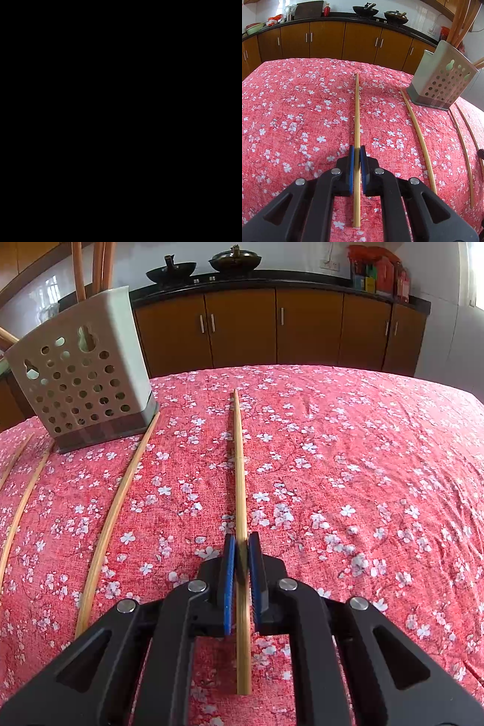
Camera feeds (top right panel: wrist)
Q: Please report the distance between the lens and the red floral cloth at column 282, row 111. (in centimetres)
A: 14.3 cm
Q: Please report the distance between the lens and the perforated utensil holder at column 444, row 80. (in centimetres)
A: 16.9 cm
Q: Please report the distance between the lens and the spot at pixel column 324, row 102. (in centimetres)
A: 17.2 cm
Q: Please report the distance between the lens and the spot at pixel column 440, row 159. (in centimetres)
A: 14.5 cm
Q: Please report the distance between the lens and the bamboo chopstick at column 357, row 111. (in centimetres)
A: 16.9 cm
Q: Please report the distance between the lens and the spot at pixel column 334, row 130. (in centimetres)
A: 14.3 cm
